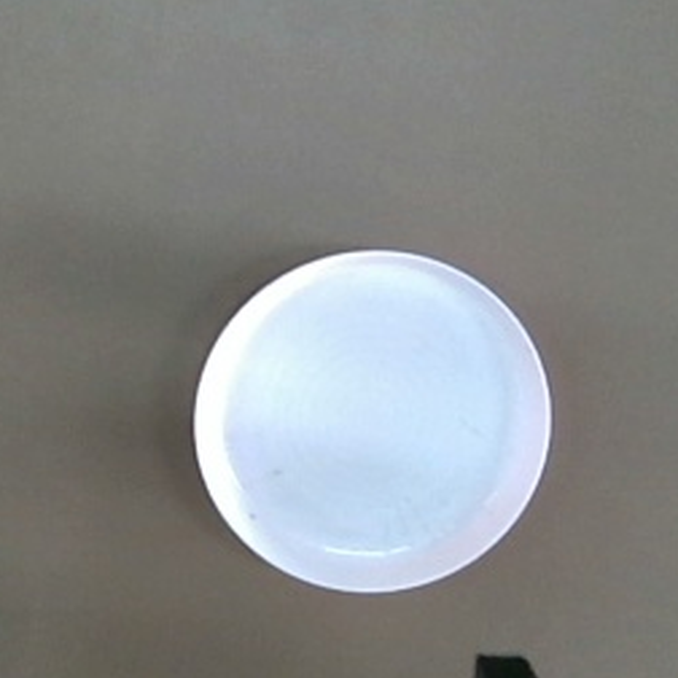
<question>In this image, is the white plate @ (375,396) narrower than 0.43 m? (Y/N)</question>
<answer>Y</answer>
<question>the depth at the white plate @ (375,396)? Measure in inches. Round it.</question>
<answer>22 in</answer>
